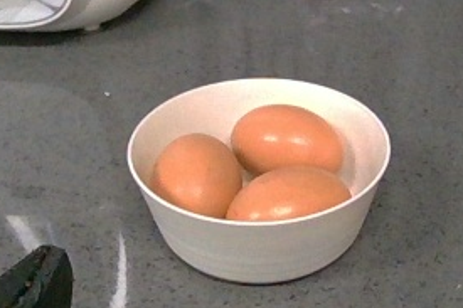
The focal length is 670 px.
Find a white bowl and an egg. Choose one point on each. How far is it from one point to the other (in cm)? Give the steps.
White bowl: at (231, 249), depth ≈ 27.3 cm
Egg: at (197, 172), depth ≈ 29.8 cm
Gap across the image ≈ 3.4 cm
Depth gap = 29.8 - 27.3 = 2.5 cm
Distance = sqrt(gap across the image^2 + depth gap^2) = sqrt(3.4^2 + 2.5^2) = 4.2 cm
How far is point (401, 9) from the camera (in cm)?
57.6
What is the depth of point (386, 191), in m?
0.350
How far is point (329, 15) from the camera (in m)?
0.561
